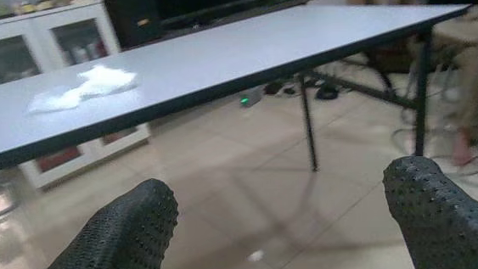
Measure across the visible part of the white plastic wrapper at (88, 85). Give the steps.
Actual span: about 18.3 cm
Edge pixels: (29, 105), (129, 72)
Span in pixels = sqrt((129 - 29)^2 + (105 - 72)^2) = 105 px
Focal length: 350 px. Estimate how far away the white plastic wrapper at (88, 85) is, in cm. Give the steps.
Depth = focal length * actual span / span in pixels = 350 * 18.3 / 105 = 61.0 cm
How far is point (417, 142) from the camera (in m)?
0.852
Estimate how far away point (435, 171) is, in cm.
8.4
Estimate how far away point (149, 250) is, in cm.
8.3
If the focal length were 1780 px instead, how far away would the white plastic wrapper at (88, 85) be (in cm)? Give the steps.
Depth = focal length * actual span / span in pixels = 1780 * 18.3 / 105 = 310.2 cm
